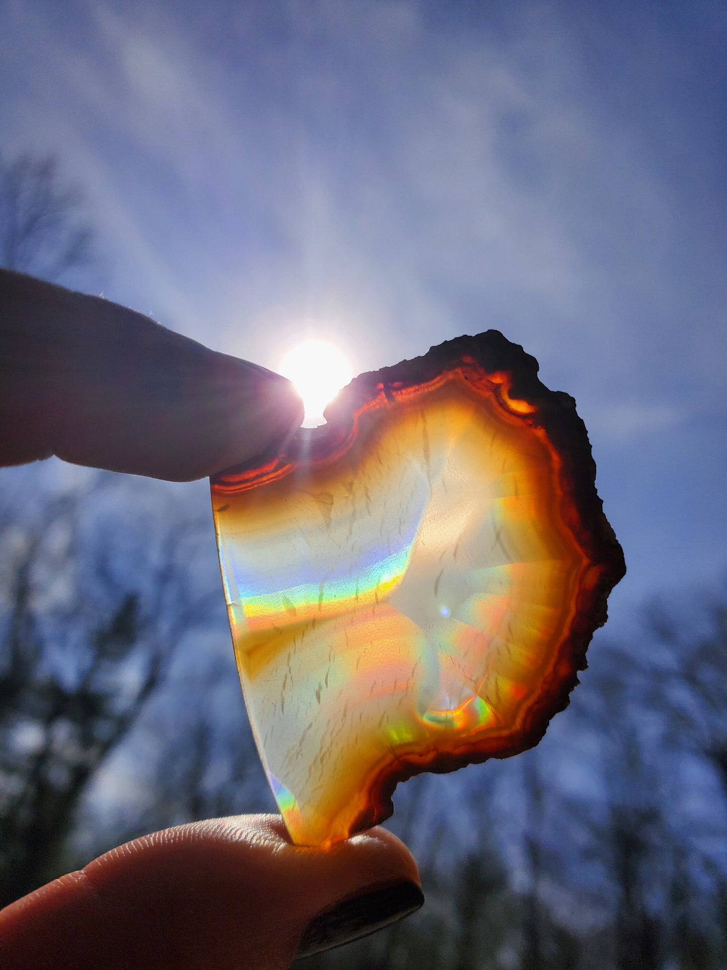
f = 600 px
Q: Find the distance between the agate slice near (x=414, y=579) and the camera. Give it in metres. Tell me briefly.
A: Measured from the camera, the agate slice near (x=414, y=579) is 0.068 meters away.
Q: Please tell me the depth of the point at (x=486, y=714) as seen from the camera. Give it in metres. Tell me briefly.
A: Looking through the camera, the point at (x=486, y=714) is about 0.068 meters away.
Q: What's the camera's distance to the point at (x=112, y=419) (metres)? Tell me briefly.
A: Measured from the camera, the point at (x=112, y=419) is 0.069 meters away.
